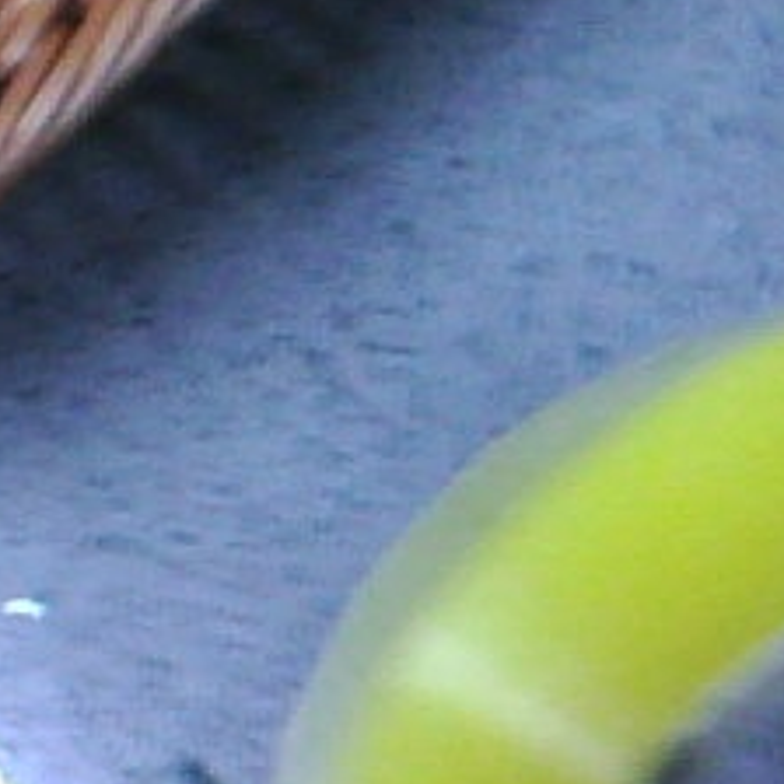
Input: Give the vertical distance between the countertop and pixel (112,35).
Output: About 0.065m.
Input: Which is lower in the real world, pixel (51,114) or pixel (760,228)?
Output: Pixel (760,228).
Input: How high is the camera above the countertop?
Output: About 0.259m.
